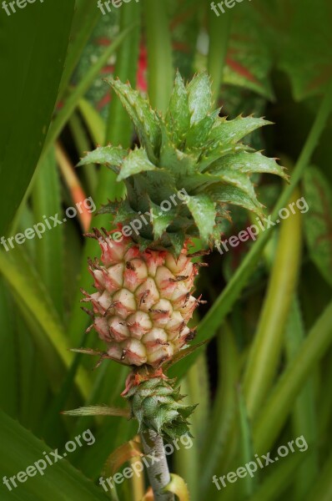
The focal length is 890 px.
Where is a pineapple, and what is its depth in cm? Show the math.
Position in the image: (163, 235)
Edges: (140, 427), (198, 74)
Span in pixels = √((198 - 140)² + (427 - 74)²) = 358 px
Physical span ≈ 20.5 cm
Depth = focal length · physical span / span in pixels = 890 · 20.5 / 358 = 51.0 cm
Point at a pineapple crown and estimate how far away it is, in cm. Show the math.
Position in the image: (183, 167)
Edges: (143, 249), (208, 75)
Span in pixels = √((208 - 143)² + (249 - 75)²) = 186 px
Physical span ≈ 10.6 cm
Depth = focal length · physical span / span in pixels = 890 · 10.6 / 186 = 50.7 cm
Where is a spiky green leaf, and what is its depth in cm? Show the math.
Position in the image: (140, 117)
Edges: (118, 80), (156, 160)
Span in pixels = √((156 - 118)² + (160 - 80)²) = 89 px
Physical span ≈ 5.0 cm
Depth = focal length · physical span / span in pixels = 890 · 5.0 / 89 = 50.0 cm
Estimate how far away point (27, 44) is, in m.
0.529
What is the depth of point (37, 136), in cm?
54.5
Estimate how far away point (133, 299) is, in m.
0.507
